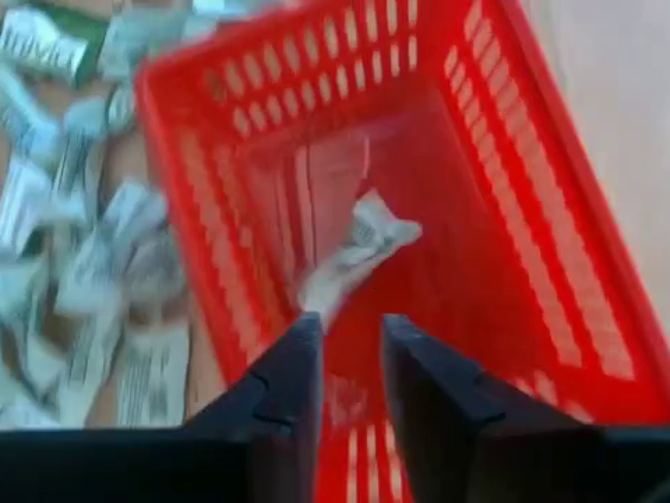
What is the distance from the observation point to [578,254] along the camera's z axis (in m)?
0.136

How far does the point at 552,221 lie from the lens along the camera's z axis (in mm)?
142

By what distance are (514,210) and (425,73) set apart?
0.064m

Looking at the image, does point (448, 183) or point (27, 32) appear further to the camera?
point (27, 32)

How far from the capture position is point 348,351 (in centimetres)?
17.9

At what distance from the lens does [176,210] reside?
135 mm

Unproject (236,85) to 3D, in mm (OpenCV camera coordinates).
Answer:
(-35, -58, 156)

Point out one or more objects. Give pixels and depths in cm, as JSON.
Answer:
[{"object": "basket", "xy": [585, 281], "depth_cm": 13.6}]

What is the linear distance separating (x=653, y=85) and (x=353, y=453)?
7.08 inches

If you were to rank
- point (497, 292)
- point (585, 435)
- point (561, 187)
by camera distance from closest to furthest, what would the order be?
point (585, 435), point (561, 187), point (497, 292)

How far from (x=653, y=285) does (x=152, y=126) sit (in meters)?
0.186

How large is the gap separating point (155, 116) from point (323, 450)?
0.420 feet

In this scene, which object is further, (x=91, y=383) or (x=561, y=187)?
(x=91, y=383)

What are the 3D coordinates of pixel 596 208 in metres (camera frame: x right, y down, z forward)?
(0.070, -0.011, 0.124)

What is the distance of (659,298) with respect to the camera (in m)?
0.173

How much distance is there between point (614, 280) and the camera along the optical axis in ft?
0.410

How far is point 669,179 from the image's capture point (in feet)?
0.579

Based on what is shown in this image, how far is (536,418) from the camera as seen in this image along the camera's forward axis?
2.41 inches
